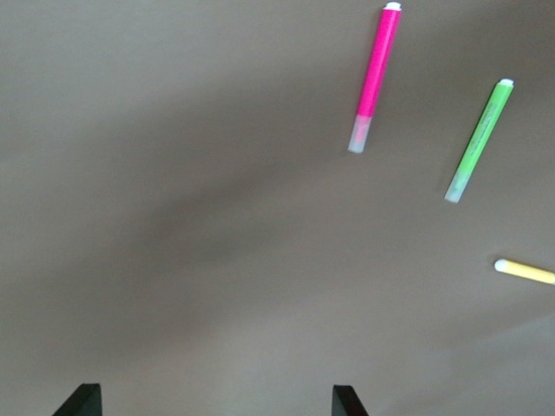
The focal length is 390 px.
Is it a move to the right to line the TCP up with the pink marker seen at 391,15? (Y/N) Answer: Y.
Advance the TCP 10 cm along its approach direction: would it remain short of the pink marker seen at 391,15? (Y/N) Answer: Y.
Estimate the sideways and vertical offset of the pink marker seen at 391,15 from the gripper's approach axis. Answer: Right by 14.1 cm, up by 24.9 cm.
